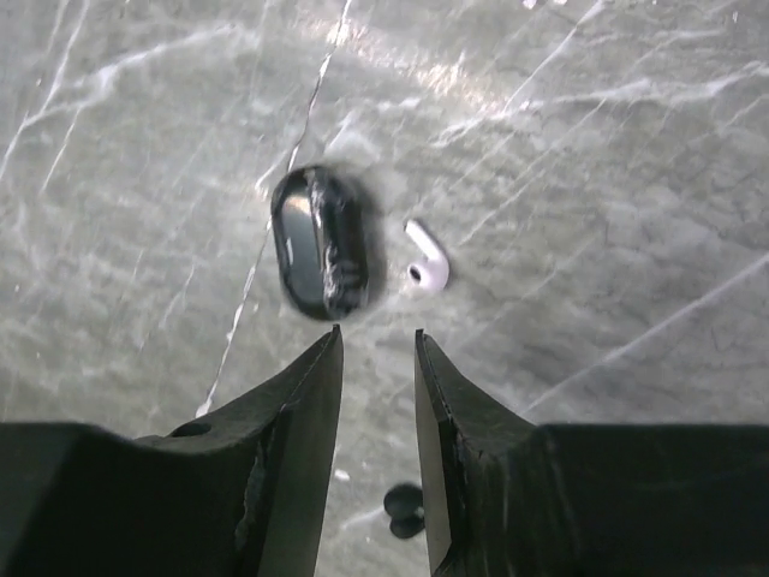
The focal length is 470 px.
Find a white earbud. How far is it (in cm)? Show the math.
Location: (428, 273)
Endpoints: (426, 231), (429, 291)
Apparent span = sqrt((429 - 426)^2 + (291 - 231)^2) = 60 px
Real span ≈ 2.6 cm
Depth = focal length * real span / apparent span = 470 * 2.6 / 60 = 20.4 cm
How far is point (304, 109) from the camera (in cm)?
20.8
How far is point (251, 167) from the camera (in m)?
0.222
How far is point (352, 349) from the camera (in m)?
0.226
